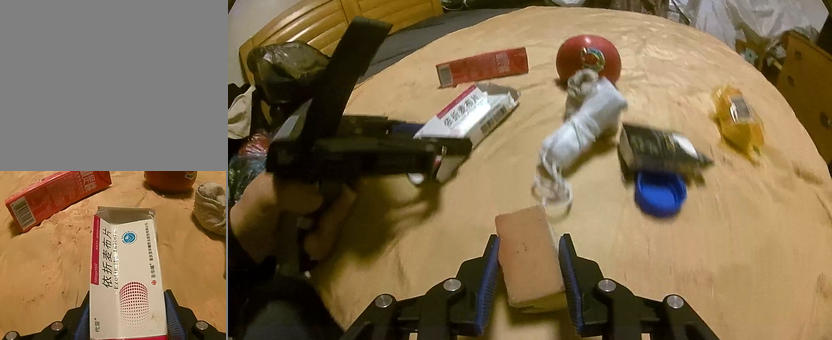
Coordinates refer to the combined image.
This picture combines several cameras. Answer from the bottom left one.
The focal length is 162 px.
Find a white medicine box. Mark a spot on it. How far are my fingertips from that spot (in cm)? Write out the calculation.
Where the fingertips would meet: pixel (129, 298), depth ≈ 13.1 cm
White medicine box: pixel (126, 272), depth ≈ 12.0 cm
Ahead = object depth - fingertip depth = 12.0 - 13.1 = -1.1 cm
Right of the fingertips ≈ -0.3 cm
Down from the fingertips ≈ -2.3 cm
Distance = √(ahead² + right² + down²) = √((-1.1)² + (-0.3)² + (-2.3)²) = 2.6 cm
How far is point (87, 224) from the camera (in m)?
0.155
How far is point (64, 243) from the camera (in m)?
0.139
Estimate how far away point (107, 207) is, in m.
0.140
